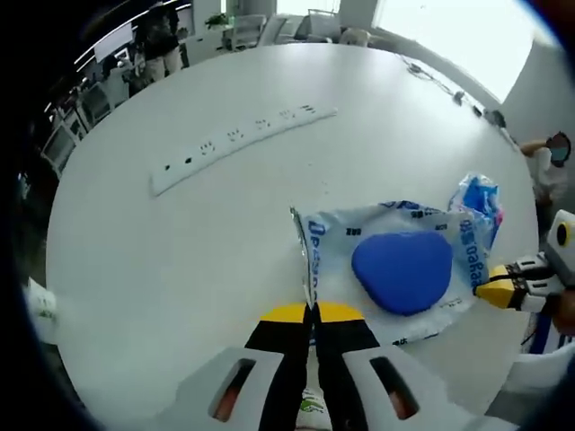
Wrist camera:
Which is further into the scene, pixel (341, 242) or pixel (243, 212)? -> pixel (243, 212)
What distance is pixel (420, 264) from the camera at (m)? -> 0.137
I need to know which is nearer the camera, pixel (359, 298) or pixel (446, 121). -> pixel (359, 298)
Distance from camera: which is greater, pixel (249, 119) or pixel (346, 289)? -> pixel (249, 119)
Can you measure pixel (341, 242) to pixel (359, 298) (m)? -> 0.045
